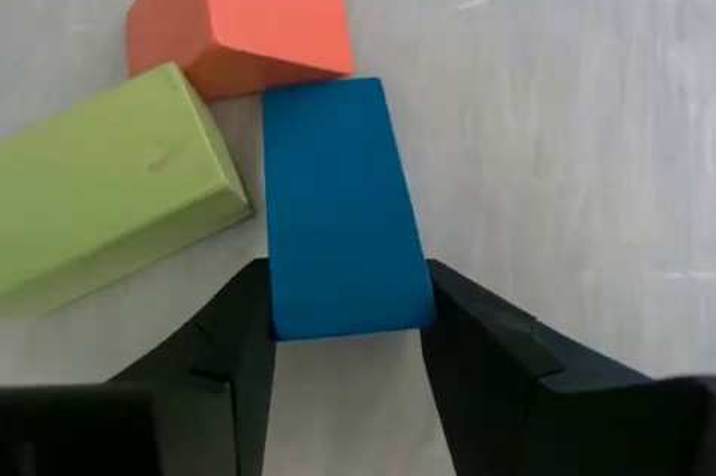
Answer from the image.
Input: Which has less clearance from the photo's bottom edge, the orange block seen at (238,12) or the blue block seen at (348,267)?
Output: The blue block
Input: Setting something down next to the orange block seen at (238,12) but not between the orange block seen at (238,12) and the blue block seen at (348,267), which side of the orange block seen at (238,12) should it go, right or left?
Output: Left
Input: A graduated filter darkens the photo progressively toward its top edge. Which of the blue block seen at (348,267) or the orange block seen at (238,12) gets darkened more?
Output: The orange block
Input: If this picture were projected onto a translucent screen, which side would the yellow-green block seen at (53,213) be on for someone watching from behind it: right or left?
Output: Right
Input: For a viewer looking at a mirror reflection of this photo, which item sits on the left-hand side, the blue block seen at (348,267) or the yellow-green block seen at (53,213)?
Output: The blue block
Input: Would a gripper nudging the orange block seen at (238,12) straight to the image's vertical midline push it left or right?
Output: Right
